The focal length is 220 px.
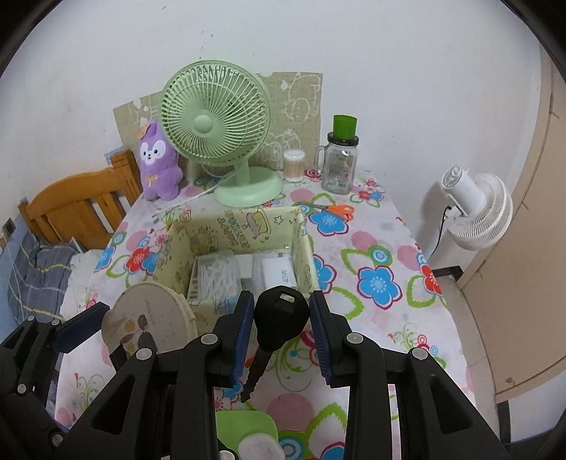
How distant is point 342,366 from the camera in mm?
67

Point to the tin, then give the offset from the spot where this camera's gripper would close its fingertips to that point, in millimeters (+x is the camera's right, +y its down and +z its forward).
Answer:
(148, 318), offset (-81, 9, -21)

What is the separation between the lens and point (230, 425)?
0.186m

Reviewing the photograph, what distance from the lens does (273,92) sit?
454 mm

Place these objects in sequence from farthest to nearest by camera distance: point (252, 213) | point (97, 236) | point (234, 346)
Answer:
1. point (97, 236)
2. point (252, 213)
3. point (234, 346)

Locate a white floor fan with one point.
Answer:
(474, 209)

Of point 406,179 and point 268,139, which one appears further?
point 406,179

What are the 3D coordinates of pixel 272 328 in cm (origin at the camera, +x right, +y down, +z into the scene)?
(-0.5, 4.7, 11.3)

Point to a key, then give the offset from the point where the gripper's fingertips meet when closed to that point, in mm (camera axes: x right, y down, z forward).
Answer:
(278, 316), offset (-3, 4, -16)

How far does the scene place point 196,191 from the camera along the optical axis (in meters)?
0.549

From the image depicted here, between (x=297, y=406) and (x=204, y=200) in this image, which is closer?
(x=297, y=406)

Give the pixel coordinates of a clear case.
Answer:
[215,276]

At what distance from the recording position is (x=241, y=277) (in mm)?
312

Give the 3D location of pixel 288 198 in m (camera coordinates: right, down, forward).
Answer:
(0.017, -0.103, 0.503)

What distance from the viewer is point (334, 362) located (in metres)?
0.069

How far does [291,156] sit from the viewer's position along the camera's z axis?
20.08 inches

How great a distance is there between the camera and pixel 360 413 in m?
0.043

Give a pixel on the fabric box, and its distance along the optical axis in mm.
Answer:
(240, 226), 328 mm

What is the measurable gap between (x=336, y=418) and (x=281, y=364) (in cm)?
10.3

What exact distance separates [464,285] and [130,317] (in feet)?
5.175

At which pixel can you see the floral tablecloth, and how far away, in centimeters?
[374, 283], 33.1 centimeters

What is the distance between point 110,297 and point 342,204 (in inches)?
21.02

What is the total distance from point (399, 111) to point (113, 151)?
885 mm
